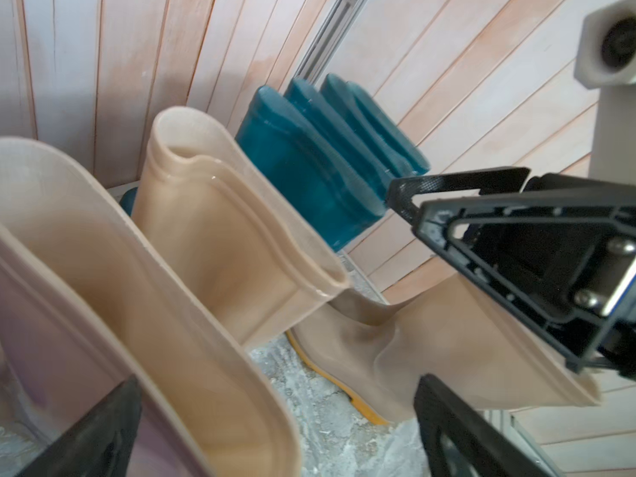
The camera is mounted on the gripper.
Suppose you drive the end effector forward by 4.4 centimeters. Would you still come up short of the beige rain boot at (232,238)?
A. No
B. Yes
B
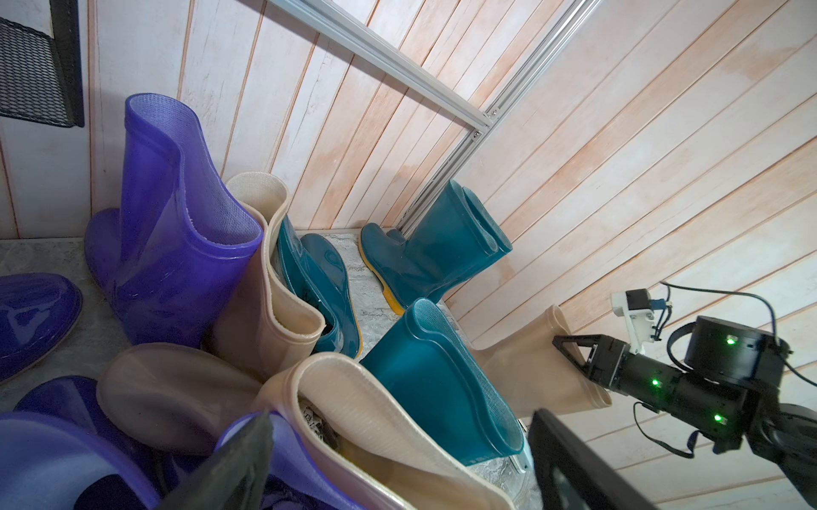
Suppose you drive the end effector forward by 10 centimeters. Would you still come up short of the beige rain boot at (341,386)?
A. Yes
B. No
B
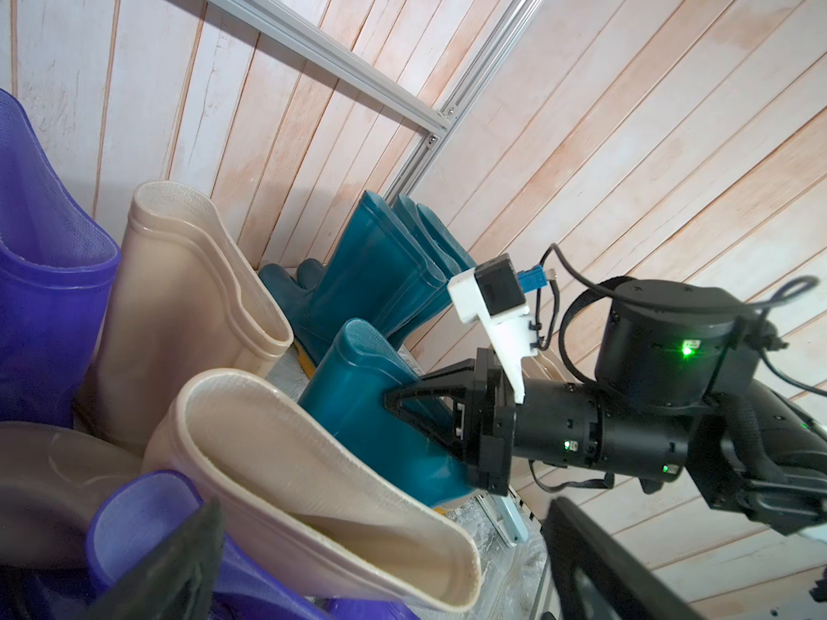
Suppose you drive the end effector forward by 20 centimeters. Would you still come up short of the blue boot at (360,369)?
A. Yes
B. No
B
